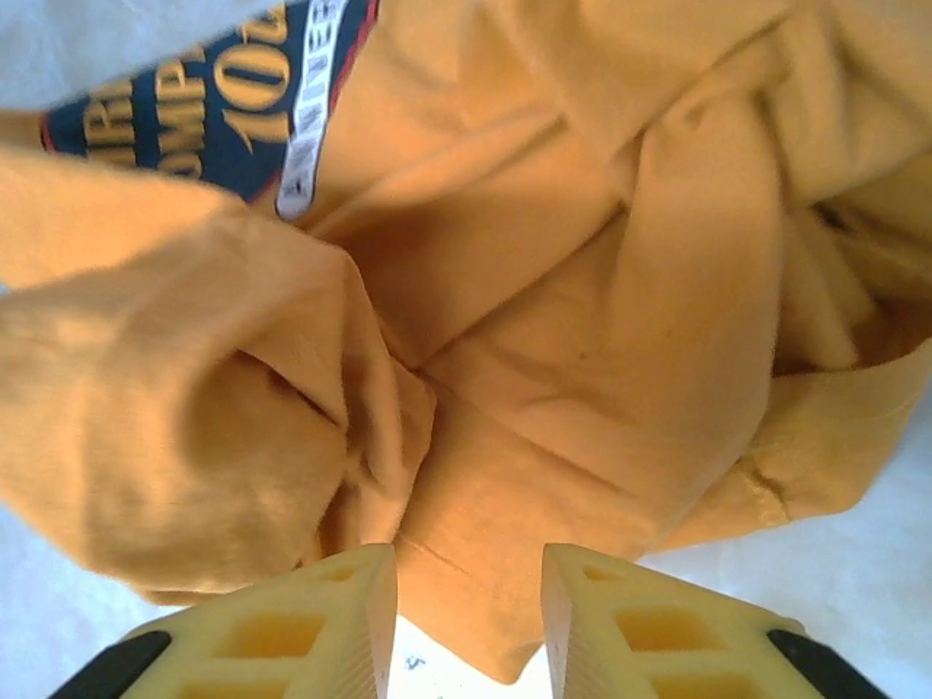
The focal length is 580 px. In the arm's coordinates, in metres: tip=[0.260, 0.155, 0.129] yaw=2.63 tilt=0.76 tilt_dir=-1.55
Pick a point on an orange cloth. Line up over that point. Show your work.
Orange cloth: pixel (600, 284)
Where the gripper would land: (590, 525)
Offset right in the picture ~ 0.005 m
Offset up in the picture ~ 0.074 m
Picture right, in the arm's axes = (cos(yaw), sin(yaw)) = (cos(2.63), sin(2.63)) = (-0.872, 0.490)
Picture up, in the arm's axes = (-sin(yaw), cos(yaw)) = (-0.490, -0.872)
Move = offset right * picture right + offset up * picture up = 0.005 * (-0.872, 0.490) + 0.074 * (-0.490, -0.872) = (-0.041, -0.062) m
Target = tip + move = (0.260, 0.155) + (-0.041, -0.062) = (0.219, 0.093) m
Distance to move = sqrt((-0.041)**2 + (-0.062)**2) = 0.074 m
Lined up already (within 0.02 m)? 0.074 >= 0.02, so no
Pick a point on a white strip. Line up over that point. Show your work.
White strip: pixel (293, 178)
Where the gripper would land: (590, 525)
Offset right in the picture ~ -0.098 m
Offset up in the picture ~ 0.119 m
Picture right, in the arm's axes = (cos(yaw), sin(yaw)) = (cos(2.63), sin(2.63)) = (-0.872, 0.490)
Picture up, in the arm's axes = (-sin(yaw), cos(yaw)) = (-0.490, -0.872)
Move = offset right * picture right + offset up * picture up = -0.098 * (-0.872, 0.490) + 0.119 * (-0.490, -0.872) = (0.027, -0.152) m
Target = tip + move = (0.260, 0.155) + (0.027, -0.152) = (0.287, 0.003) m
Distance to move = sqrt(0.027**2 + (-0.152)**2) = 0.154 m
Lined up already (within 0.02 m)? 0.154 >= 0.02, so no
